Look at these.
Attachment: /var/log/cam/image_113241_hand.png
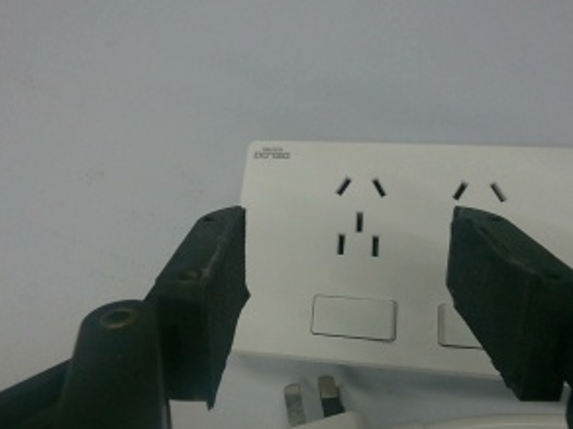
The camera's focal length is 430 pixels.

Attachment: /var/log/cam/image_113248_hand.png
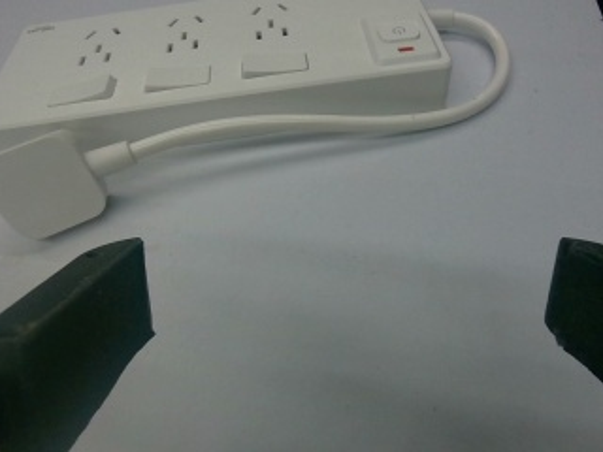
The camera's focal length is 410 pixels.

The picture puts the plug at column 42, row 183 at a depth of 16 centimetres.
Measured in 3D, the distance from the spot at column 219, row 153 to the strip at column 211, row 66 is 4 centimetres.
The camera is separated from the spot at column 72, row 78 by 19 centimetres.
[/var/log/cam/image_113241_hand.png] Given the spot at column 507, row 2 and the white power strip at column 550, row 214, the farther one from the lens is the spot at column 507, row 2.
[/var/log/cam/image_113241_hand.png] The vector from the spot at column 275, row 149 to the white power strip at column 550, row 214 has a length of 11 centimetres.
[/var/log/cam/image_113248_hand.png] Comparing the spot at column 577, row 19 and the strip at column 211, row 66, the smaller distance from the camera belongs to the strip at column 211, row 66.
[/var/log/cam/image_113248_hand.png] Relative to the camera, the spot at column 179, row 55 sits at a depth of 20 centimetres.
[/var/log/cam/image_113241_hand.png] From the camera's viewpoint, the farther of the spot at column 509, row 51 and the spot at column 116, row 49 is the spot at column 116, row 49.
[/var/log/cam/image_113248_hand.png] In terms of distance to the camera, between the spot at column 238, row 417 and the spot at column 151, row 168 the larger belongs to the spot at column 151, row 168.
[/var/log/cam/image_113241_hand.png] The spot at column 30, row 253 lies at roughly 21 centimetres from the camera.
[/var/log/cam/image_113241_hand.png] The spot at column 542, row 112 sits 19 centimetres from the camera.
